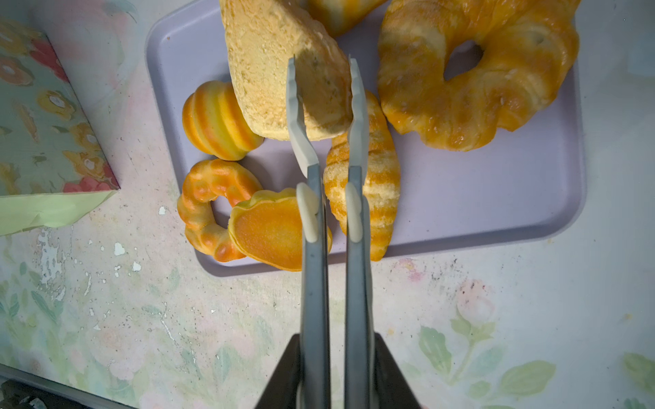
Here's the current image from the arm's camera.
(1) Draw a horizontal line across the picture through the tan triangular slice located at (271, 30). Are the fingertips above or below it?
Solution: below
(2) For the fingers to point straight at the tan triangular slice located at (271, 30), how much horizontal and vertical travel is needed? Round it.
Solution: 3 centimeters to the left, 12 centimeters up
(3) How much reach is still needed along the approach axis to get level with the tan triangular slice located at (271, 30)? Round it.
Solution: 10 centimeters
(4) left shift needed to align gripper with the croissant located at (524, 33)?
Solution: nope
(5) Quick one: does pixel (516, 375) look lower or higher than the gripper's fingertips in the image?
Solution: lower
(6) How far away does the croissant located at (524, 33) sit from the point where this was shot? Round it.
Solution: 15 centimeters
